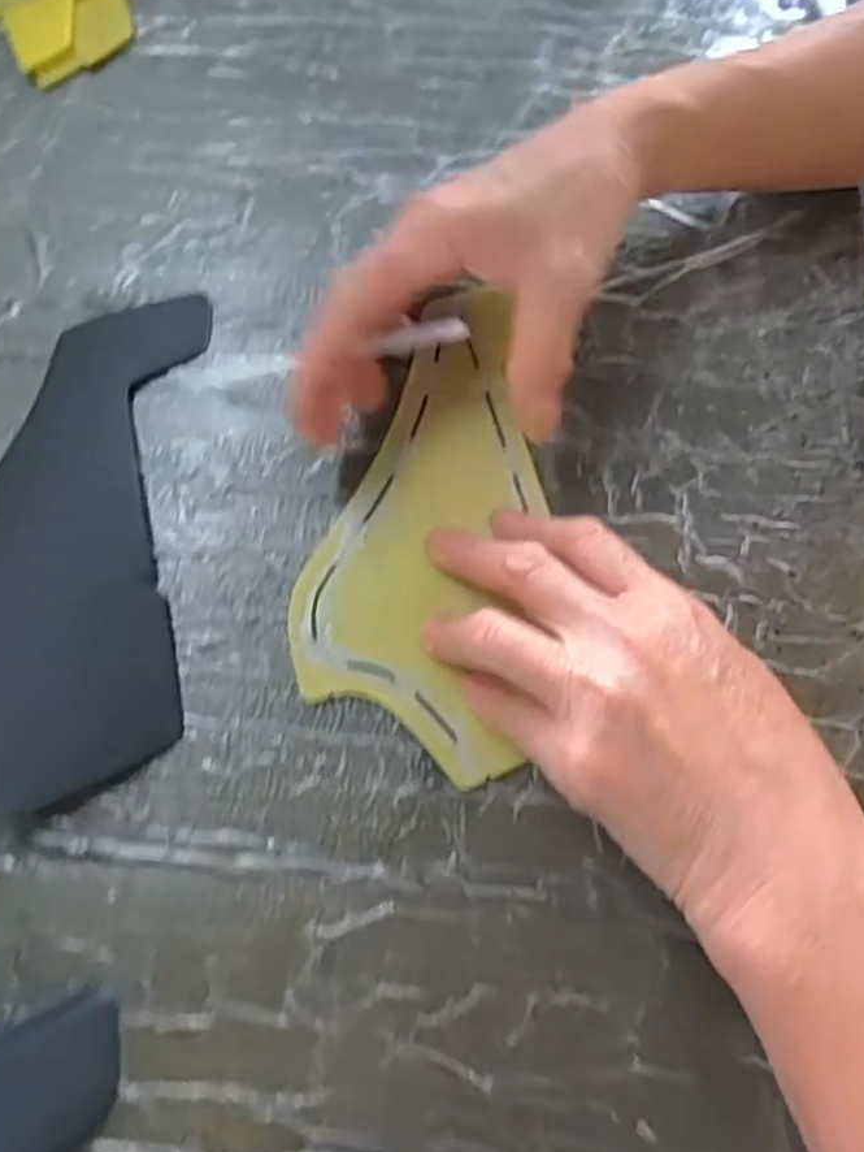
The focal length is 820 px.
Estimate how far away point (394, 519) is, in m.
0.307
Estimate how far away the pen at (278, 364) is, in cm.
29.2
